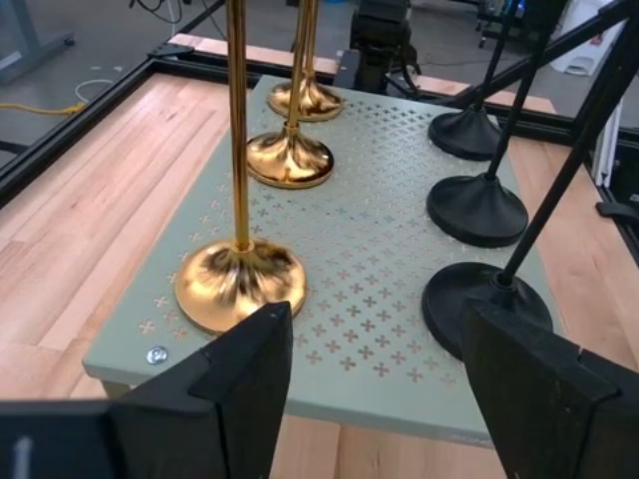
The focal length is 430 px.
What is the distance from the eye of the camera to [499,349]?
0.08 m

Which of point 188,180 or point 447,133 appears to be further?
point 188,180

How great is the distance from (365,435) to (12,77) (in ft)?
9.13

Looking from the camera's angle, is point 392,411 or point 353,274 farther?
point 353,274

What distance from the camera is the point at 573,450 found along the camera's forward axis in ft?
0.20

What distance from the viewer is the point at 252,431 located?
0.240ft

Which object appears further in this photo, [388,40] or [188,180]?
[388,40]

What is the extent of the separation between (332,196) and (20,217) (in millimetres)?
361

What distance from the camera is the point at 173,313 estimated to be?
0.708 ft

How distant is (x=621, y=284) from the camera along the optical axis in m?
0.48

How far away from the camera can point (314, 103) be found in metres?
0.38

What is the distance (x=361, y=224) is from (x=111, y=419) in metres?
0.25

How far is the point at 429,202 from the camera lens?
29.7 centimetres

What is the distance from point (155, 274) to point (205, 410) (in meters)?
0.19

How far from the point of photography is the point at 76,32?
2.83 metres

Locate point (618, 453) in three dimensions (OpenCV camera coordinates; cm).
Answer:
(3.8, 2.7, 5.2)

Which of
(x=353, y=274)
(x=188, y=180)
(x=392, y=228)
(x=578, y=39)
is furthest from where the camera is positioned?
(x=578, y=39)

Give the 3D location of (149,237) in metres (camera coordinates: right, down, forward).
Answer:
(-0.178, -0.002, 0.461)

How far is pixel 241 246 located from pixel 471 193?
0.534 ft

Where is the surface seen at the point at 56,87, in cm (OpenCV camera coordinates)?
(-138.2, -80.3, 232.7)

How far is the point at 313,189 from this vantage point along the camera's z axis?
30.3 centimetres

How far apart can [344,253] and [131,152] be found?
0.42 metres

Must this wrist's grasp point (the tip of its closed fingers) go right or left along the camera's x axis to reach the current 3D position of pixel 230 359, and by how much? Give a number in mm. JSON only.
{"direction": "left", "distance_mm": 30}

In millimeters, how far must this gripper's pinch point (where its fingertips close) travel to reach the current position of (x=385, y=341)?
116

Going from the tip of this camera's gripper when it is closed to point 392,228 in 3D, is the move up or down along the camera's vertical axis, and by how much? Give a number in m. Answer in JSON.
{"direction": "up", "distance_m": 0.027}

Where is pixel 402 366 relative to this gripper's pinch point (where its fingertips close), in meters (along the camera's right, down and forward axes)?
(0.025, 0.042, 0.101)

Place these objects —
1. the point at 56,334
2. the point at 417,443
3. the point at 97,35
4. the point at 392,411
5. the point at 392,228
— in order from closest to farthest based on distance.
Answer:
1. the point at 392,411
2. the point at 392,228
3. the point at 417,443
4. the point at 56,334
5. the point at 97,35
